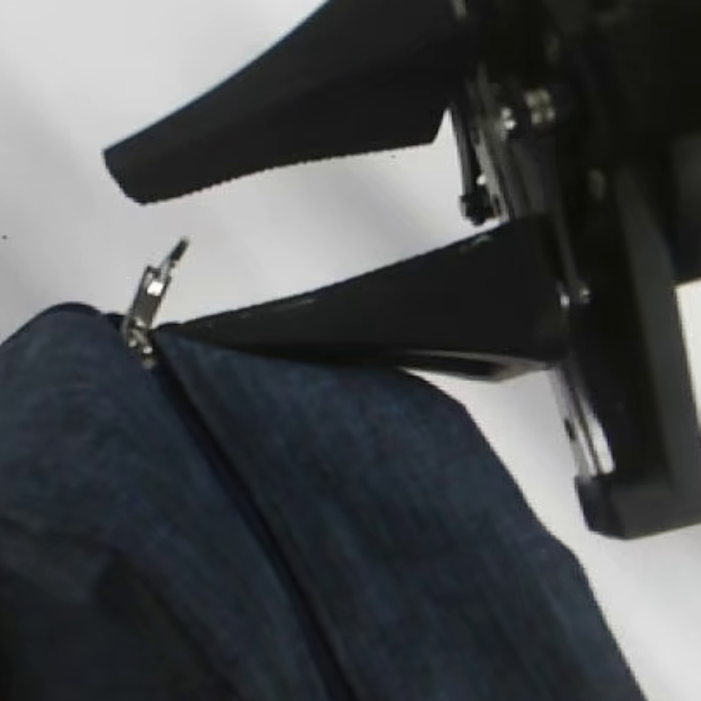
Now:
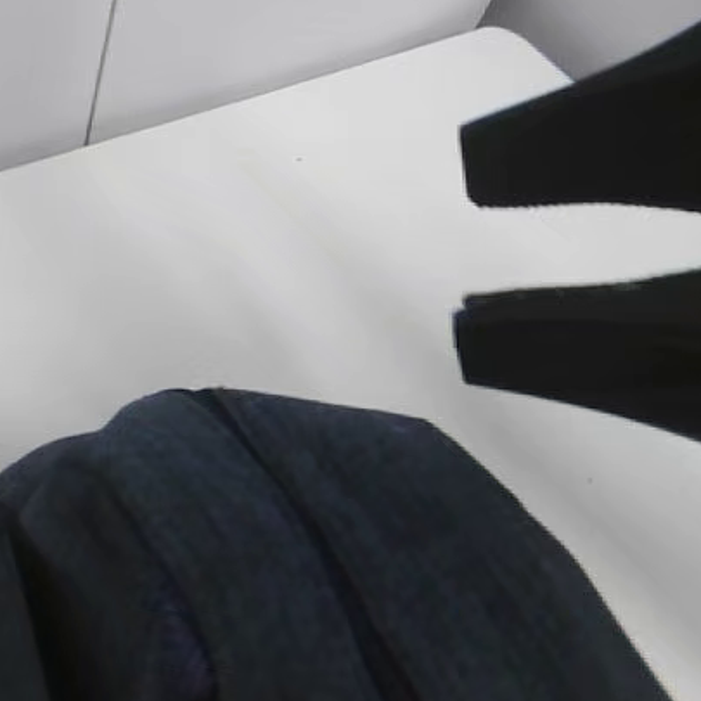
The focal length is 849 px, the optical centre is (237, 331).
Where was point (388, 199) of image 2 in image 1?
out of view
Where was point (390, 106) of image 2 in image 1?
out of view
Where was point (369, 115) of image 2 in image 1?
out of view
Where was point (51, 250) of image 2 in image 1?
out of view
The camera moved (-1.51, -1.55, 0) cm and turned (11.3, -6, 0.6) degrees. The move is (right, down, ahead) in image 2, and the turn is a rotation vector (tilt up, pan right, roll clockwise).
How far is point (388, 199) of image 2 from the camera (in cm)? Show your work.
Same point in image 1: out of view, so can't triangulate
Depth ≈ 49.6 cm
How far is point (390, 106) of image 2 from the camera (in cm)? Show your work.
Same point in image 1: out of view, so can't triangulate
Depth ≈ 52.6 cm
